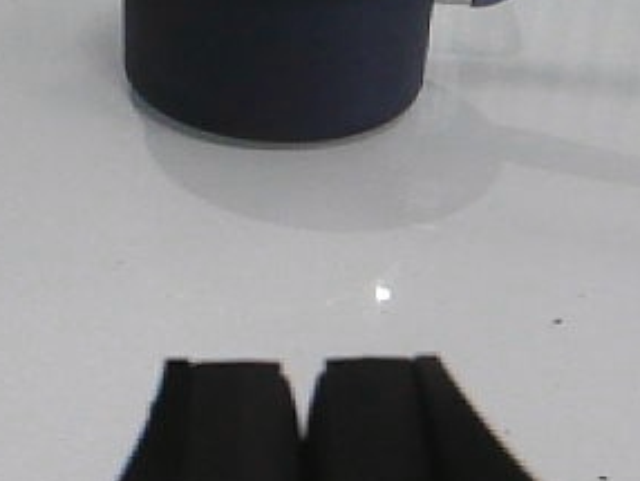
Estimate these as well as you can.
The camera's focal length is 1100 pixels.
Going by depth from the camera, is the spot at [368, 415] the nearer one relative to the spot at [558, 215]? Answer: yes
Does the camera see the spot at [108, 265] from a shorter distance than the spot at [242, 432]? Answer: no
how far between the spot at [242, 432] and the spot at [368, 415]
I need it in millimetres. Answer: 13
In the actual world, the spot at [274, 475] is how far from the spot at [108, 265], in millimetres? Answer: 354
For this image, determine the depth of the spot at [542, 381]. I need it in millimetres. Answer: 407
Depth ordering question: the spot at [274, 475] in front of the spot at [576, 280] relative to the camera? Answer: yes
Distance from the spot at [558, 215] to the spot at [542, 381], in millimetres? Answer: 119
